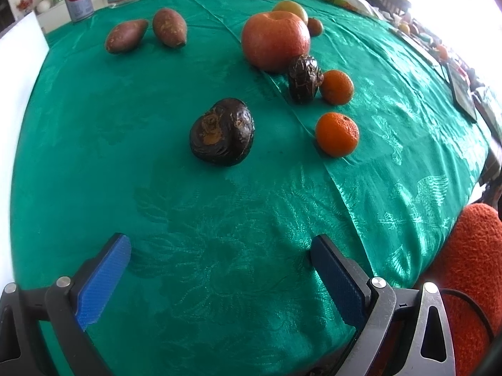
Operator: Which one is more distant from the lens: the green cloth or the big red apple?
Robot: the big red apple
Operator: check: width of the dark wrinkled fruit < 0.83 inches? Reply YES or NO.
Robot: NO
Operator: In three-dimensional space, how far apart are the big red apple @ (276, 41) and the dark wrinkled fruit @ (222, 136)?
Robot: 4.2 inches
